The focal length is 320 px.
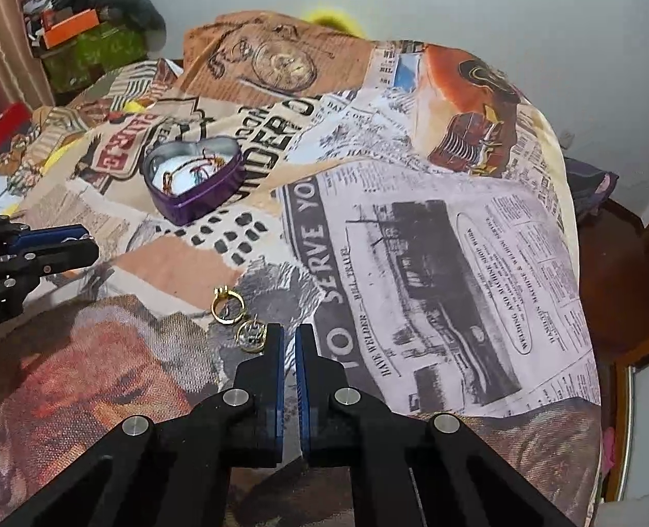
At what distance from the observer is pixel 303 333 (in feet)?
0.362

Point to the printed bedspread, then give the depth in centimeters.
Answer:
(422,235), 24.4 centimeters

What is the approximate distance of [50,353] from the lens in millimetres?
130

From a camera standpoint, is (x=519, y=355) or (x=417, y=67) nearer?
(x=519, y=355)

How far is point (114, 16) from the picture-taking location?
92.3 cm

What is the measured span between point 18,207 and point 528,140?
2.725ft

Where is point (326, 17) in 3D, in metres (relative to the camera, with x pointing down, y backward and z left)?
(-1.055, -1.074, -0.047)

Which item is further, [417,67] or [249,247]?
[417,67]

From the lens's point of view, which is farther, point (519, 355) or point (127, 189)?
point (127, 189)

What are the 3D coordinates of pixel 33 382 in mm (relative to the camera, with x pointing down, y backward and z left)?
(69, -111, 157)

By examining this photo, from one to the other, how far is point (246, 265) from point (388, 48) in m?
0.721

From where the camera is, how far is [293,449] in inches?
4.55

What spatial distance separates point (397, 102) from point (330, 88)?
19.1 centimetres

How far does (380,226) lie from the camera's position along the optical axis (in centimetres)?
23.8

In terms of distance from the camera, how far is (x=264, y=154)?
1.061 feet

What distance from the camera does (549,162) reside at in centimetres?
41.5

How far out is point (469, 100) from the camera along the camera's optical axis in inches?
19.41

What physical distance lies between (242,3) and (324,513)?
165.2cm
